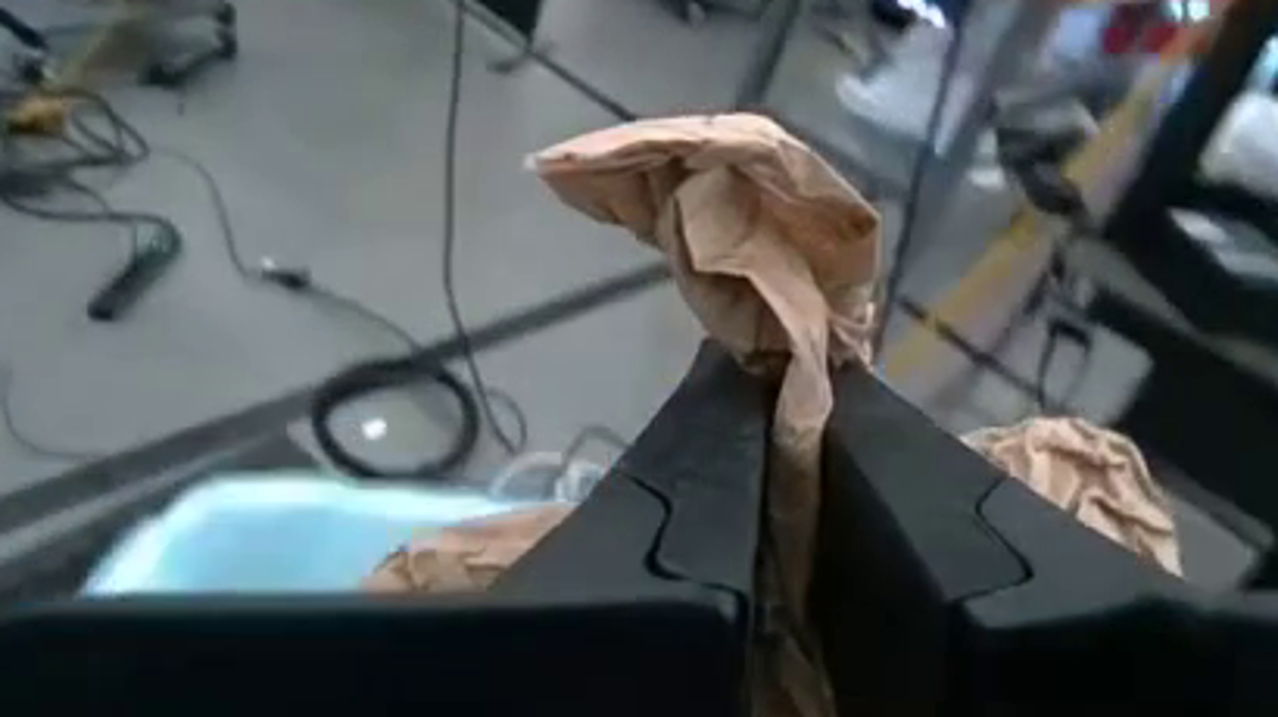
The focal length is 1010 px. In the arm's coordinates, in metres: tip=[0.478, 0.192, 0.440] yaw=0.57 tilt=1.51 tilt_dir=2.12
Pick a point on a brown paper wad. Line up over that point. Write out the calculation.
Brown paper wad: pixel (734, 232)
Spot straight below the gripper: (787, 401)
Offset right in the image ≈ -0.012 m
Offset up in the image ≈ 0.000 m
Image right, in the arm's axes = (cos(yaw), sin(yaw)) = (cos(0.57), sin(0.57)) = (0.842, 0.540)
Image up, in the arm's axes = (-sin(yaw), cos(yaw)) = (-0.540, 0.842)
Move = offset right × image right + offset up × image up = -0.012 × (0.842, 0.540) + 0.000 × (-0.540, 0.842) = (-0.010, -0.006) m
Target = tip + move = (0.478, 0.192) + (-0.010, -0.006) = (0.468, 0.186) m
Length of the move = √((-0.010)² + (-0.006)²) = 0.012 m
Lined up before moving (within 0.02 m)? 0.012 < 0.02, so yes
